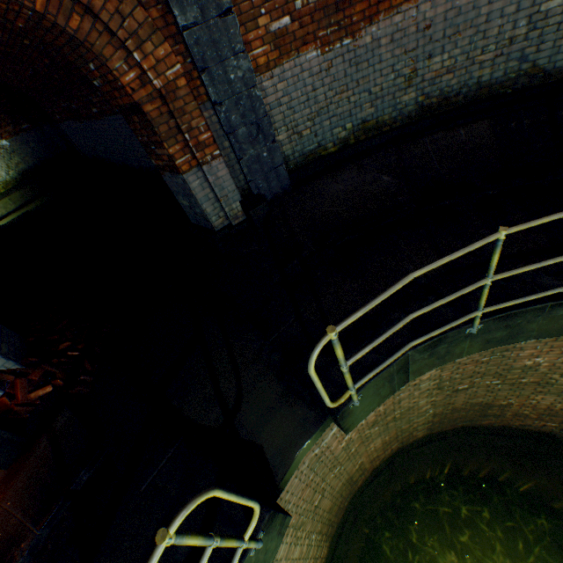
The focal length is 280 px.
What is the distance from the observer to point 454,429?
6609 mm

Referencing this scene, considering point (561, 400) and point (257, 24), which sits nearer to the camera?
point (257, 24)

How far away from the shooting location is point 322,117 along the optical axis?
4.50 meters

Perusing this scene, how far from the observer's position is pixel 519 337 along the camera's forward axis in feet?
10.4

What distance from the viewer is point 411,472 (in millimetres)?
8938

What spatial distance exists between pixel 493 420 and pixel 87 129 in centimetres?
1332

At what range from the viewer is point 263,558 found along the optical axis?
2.47m

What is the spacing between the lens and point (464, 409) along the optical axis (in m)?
5.70

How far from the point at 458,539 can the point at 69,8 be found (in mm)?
15485

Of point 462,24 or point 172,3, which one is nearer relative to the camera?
point 172,3

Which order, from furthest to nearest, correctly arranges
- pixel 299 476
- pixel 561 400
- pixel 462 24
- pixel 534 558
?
pixel 534 558, pixel 561 400, pixel 462 24, pixel 299 476

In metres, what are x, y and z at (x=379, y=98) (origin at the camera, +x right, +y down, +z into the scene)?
(1.55, -2.91, 4.46)

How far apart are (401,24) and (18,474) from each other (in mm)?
7315

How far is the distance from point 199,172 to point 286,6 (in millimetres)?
2371

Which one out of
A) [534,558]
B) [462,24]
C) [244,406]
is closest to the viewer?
[244,406]

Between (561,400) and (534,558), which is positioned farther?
(534,558)

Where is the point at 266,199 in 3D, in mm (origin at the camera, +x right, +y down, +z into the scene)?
(-250, -1414, 4840)

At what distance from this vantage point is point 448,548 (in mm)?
9406

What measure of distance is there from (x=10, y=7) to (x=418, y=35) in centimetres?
484

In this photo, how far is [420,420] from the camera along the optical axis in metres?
5.69

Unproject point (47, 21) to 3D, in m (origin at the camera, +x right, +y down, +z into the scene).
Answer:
(-2.43, -2.70, 2.92)

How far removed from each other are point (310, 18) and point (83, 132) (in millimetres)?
9001

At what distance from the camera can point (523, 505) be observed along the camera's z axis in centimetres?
900
